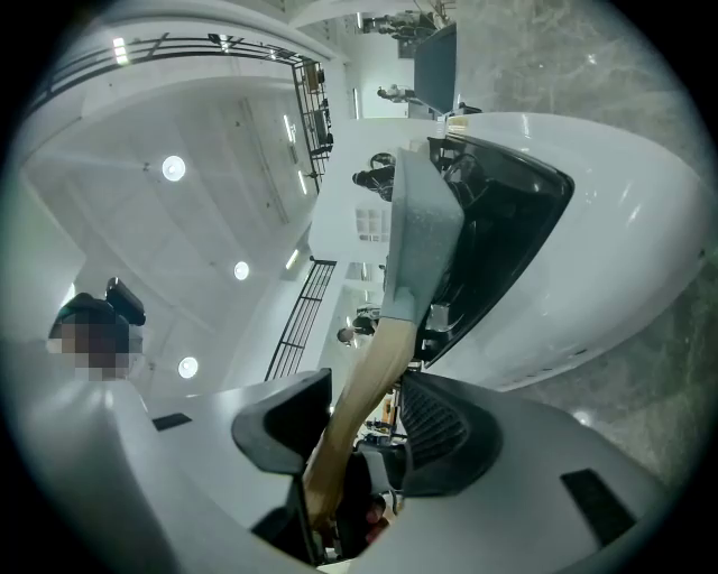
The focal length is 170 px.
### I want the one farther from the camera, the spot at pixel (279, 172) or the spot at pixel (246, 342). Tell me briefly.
The spot at pixel (279, 172) is deeper.

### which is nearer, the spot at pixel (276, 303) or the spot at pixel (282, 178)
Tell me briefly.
It's the spot at pixel (276, 303).

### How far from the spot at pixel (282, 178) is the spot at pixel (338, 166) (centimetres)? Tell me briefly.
Estimated: 391 cm.

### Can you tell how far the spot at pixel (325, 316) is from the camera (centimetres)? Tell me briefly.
Roughly 409 cm.

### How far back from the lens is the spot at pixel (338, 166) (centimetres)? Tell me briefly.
That's 285 cm.

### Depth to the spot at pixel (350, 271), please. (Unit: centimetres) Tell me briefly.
Close to 510 cm.

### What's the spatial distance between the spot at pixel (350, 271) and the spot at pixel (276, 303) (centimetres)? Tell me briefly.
Somewhere around 236 cm.

